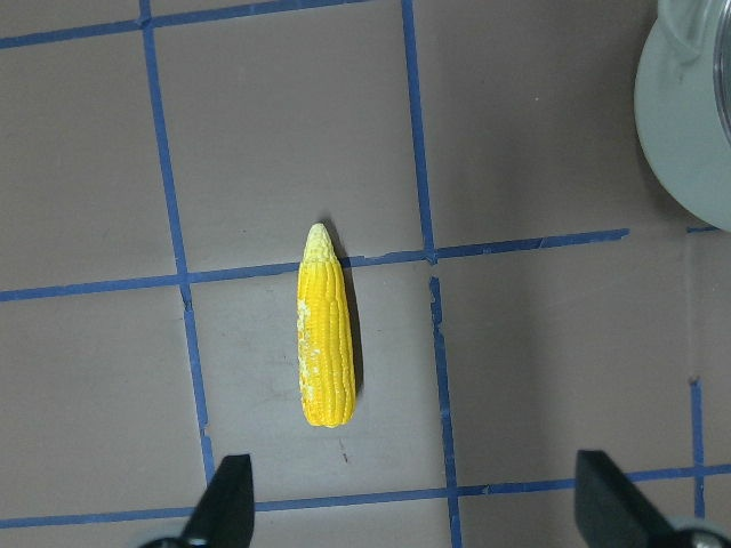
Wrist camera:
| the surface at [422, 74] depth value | 0.478 m |
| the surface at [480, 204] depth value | 0.489 m |
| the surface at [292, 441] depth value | 0.524 m |
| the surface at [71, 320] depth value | 0.517 m |
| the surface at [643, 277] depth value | 0.491 m |
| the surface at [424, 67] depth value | 0.477 m |
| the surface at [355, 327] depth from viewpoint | 0.508 m |
